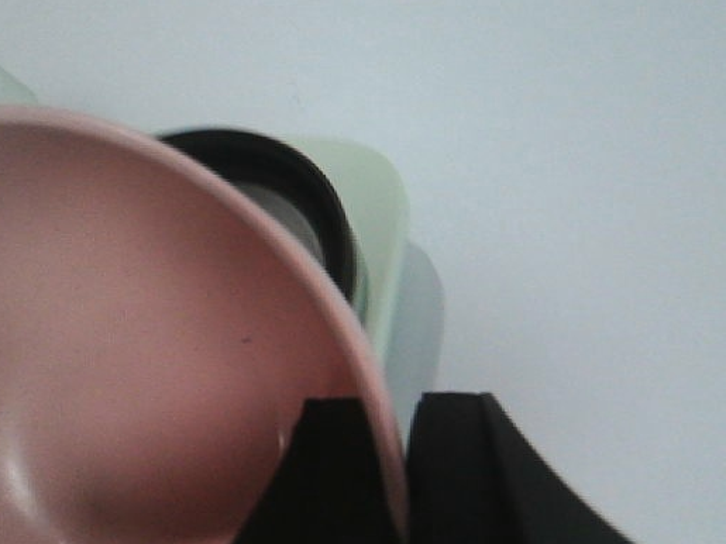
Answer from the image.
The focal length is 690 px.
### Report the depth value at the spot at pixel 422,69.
16.4 in

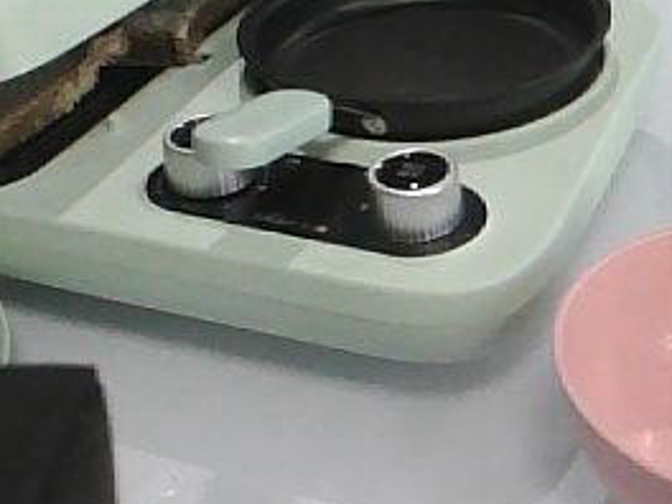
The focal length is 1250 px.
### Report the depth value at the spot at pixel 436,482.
16.6 in

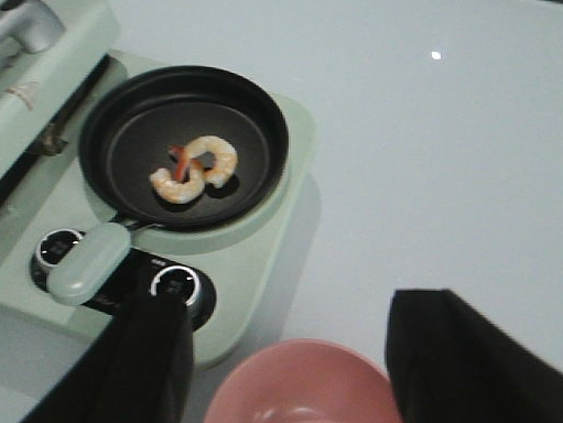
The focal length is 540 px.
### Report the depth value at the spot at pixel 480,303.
17.6 in

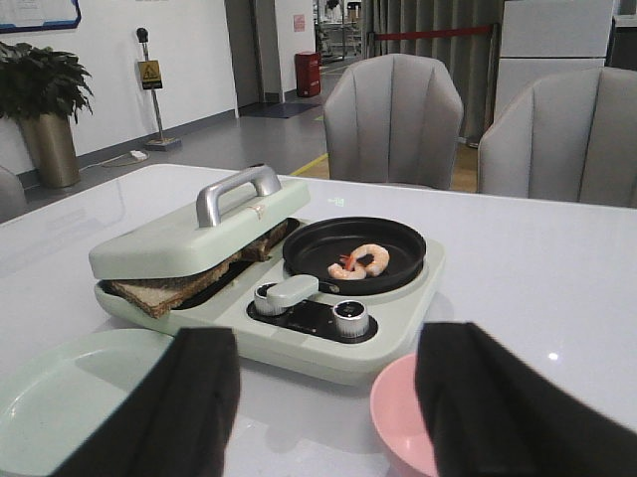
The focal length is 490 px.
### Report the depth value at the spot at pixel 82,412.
17.6 in

